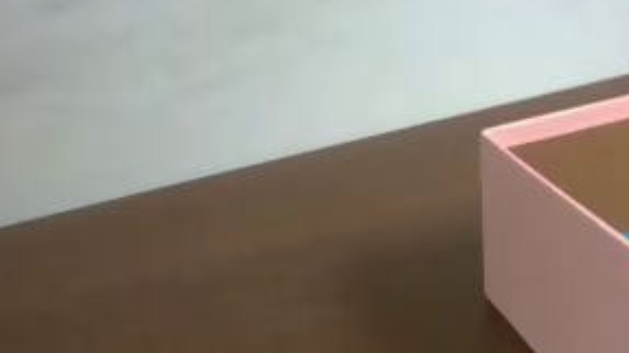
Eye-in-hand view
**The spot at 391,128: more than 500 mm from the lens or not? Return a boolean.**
True

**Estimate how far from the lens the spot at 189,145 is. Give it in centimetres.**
62.0

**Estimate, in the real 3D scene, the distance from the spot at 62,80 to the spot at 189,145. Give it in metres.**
0.118

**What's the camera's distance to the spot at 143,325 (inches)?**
17.1

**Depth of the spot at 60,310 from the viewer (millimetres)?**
465

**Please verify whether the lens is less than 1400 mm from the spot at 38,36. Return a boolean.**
True

